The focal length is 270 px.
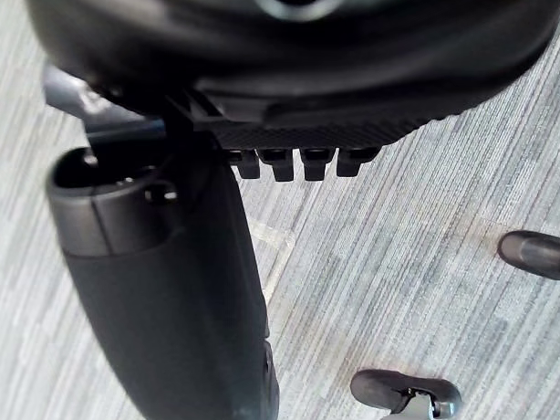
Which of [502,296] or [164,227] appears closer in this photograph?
[164,227]

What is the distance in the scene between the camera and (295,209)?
0.642 metres

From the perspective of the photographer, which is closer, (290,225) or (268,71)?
(268,71)

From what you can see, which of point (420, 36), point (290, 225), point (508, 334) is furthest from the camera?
point (290, 225)

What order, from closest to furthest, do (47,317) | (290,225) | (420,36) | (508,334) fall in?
1. (420,36)
2. (508,334)
3. (290,225)
4. (47,317)

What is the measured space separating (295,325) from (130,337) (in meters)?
0.602

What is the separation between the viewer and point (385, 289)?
53.7 centimetres

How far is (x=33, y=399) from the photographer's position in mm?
964

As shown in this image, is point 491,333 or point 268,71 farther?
point 491,333

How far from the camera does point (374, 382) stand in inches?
20.01

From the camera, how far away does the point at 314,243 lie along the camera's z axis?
611mm

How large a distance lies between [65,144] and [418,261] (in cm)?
138.4

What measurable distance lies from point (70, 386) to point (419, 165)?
120.9cm

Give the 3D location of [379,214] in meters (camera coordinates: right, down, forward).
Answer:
(0.208, 0.010, 0.563)

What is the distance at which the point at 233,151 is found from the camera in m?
0.076

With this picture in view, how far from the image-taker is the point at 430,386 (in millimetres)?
478

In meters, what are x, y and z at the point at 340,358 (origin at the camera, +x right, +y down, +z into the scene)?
(0.125, 0.306, 0.551)

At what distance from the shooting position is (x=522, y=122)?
489mm

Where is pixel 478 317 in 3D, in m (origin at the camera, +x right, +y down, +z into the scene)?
(0.355, 0.192, 0.473)

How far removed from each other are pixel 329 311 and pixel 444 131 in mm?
436

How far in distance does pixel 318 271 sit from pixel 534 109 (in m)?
0.508

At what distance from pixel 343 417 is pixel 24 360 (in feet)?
4.038

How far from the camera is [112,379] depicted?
787 millimetres
